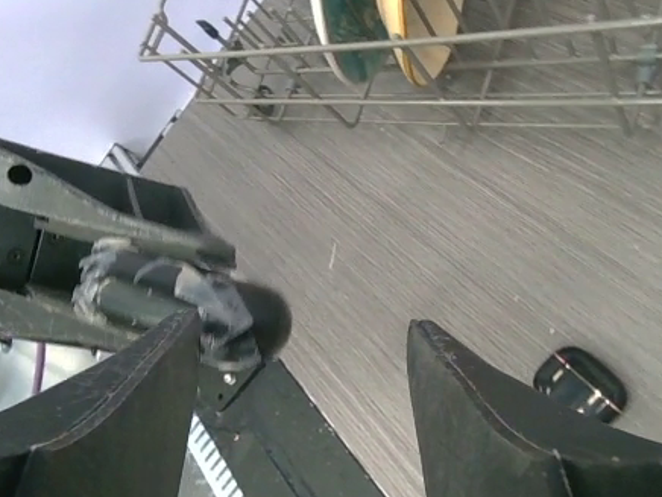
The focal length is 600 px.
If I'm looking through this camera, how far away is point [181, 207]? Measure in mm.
Approx. 239mm

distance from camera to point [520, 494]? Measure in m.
Approx. 0.070m

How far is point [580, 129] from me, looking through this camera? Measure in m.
Approx. 0.443m

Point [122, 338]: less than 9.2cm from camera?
No

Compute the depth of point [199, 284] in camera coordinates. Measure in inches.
Approx. 6.4in

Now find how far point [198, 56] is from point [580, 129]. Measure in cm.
Approx. 29.1cm

